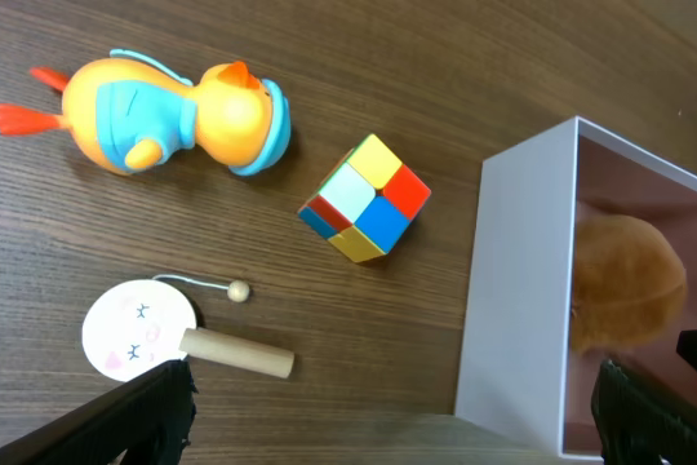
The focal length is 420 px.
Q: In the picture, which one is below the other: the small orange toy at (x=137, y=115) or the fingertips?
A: the fingertips
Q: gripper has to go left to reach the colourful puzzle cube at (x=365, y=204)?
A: yep
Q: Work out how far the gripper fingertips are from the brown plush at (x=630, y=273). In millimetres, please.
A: about 254 millimetres
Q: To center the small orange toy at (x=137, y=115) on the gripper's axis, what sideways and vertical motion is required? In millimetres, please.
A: left: 115 millimetres, up: 38 millimetres
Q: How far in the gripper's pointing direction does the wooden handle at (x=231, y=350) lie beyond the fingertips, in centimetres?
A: about 9.9 centimetres
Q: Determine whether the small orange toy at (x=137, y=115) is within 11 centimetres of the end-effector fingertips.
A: nope
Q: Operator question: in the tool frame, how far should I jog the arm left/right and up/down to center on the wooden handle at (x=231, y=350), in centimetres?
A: left: 8.5 centimetres, down: 8.0 centimetres
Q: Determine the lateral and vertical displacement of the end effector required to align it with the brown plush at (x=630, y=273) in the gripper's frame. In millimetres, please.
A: right: 164 millimetres, down: 80 millimetres
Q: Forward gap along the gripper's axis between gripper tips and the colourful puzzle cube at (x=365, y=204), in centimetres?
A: about 14.2 centimetres
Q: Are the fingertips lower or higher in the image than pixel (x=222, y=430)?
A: higher
